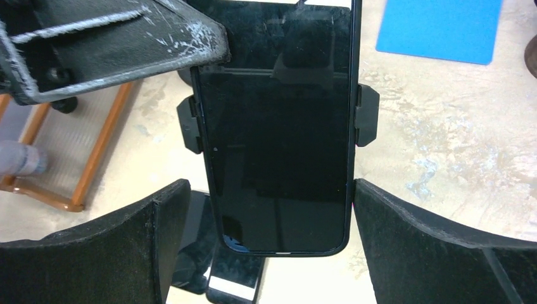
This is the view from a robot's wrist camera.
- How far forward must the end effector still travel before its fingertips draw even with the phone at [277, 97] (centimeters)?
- 1.9 cm
